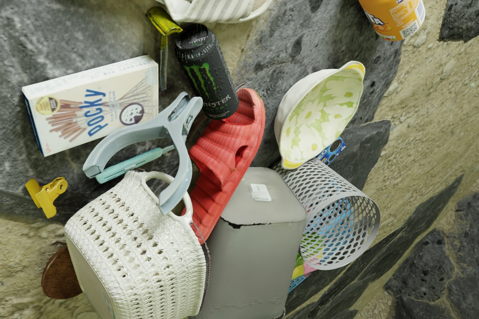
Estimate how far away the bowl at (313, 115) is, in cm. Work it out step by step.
Opposite edges: (276, 140), (365, 68)
Real size parallel to the image plane ≈ 20.1 cm
Size in the image = √((365 - 276)² + (140 - 68)²) = 114 px
Focal length ≈ 410 px
Distance = focal length · real size / size in the image = 410 · 20.1 / 114 = 72.3 cm
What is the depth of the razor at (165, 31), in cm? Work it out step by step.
Opposite edges: (152, 7), (166, 89)
Real size parallel to the image plane ≈ 9.8 cm
Size in the image = √((166 - 152)² + (89 - 7)²) = 83 px
Distance = focal length · real size / size in the image = 410 · 9.8 / 83 = 48.4 cm
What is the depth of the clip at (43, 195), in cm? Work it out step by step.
Opposite edges: (25, 185), (67, 185)
Real size parallel to the image plane ≈ 5.4 cm
Size in the image = 67 - 25 = 42 px
Distance = focal length · real size / size in the image = 410 · 5.4 / 42 = 52.7 cm
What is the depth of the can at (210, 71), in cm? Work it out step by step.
Opposite edges: (188, 25), (225, 118)
Real size parallel to the image plane ≈ 13.0 cm
Size in the image = √((225 - 188)² + (118 - 25)²) = 100 px
Distance = focal length · real size / size in the image = 410 · 13.0 / 100 = 53.3 cm
